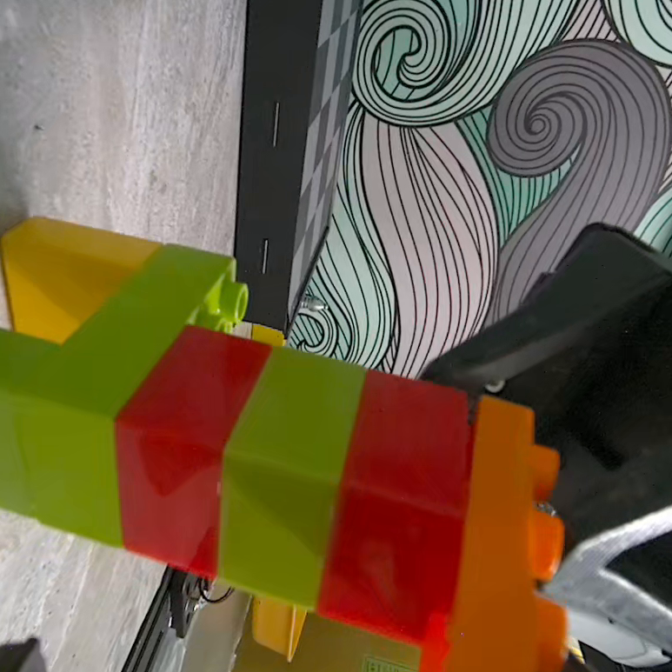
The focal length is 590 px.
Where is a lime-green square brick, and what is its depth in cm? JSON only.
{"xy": [283, 453], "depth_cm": 9.2}
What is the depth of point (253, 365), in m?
0.108
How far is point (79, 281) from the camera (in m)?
0.142
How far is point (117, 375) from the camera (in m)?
0.103
